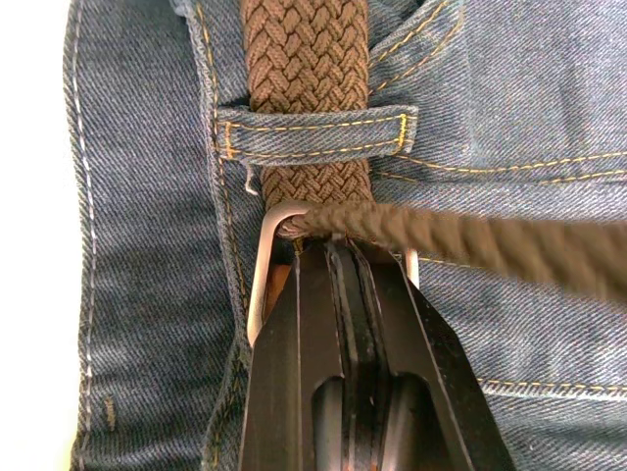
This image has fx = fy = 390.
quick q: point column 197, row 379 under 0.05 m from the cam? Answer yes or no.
no

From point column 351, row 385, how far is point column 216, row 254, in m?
About 0.053 m, straight-line.

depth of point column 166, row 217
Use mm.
98 mm from the camera.

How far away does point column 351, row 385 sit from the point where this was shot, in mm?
Its depth is about 60 mm.

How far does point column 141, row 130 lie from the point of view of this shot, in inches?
I'd estimate 3.7 in.

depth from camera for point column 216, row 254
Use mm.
99 mm from the camera.

